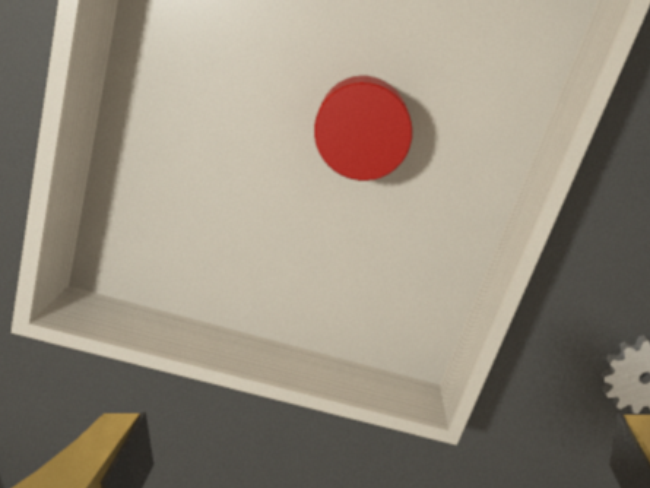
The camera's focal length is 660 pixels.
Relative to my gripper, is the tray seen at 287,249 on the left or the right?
left
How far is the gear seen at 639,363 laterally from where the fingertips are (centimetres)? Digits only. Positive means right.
14.8
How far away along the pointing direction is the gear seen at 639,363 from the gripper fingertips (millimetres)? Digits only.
250
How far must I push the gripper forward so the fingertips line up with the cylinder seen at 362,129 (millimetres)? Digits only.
219
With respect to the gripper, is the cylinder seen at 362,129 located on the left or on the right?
left
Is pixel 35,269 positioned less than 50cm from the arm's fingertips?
yep
